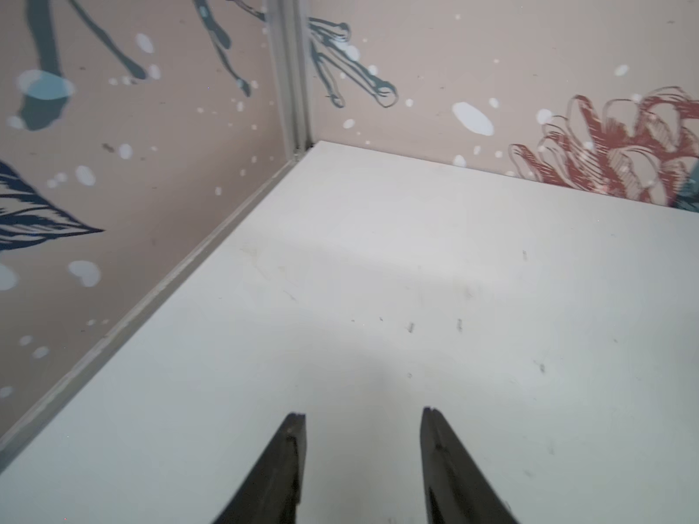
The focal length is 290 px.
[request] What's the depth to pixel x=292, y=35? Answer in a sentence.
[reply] As far as I can tell, pixel x=292, y=35 is 40.5 centimetres from the camera.
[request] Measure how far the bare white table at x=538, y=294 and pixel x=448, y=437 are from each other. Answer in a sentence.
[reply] The bare white table at x=538, y=294 and pixel x=448, y=437 are 22.8 centimetres apart.
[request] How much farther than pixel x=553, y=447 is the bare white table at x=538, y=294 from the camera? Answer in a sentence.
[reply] The range offset of the bare white table at x=538, y=294 beyond pixel x=553, y=447 is 7.8 centimetres.
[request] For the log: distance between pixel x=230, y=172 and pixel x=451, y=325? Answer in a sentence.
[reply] As the crow flies, pixel x=230, y=172 to pixel x=451, y=325 is 32.6 centimetres.
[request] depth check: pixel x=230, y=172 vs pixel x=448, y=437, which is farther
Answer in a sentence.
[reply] Of the two, pixel x=230, y=172 and pixel x=448, y=437, the farther is pixel x=230, y=172.
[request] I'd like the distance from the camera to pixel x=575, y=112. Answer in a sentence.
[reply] Pixel x=575, y=112 sits 36.5 centimetres from the camera.
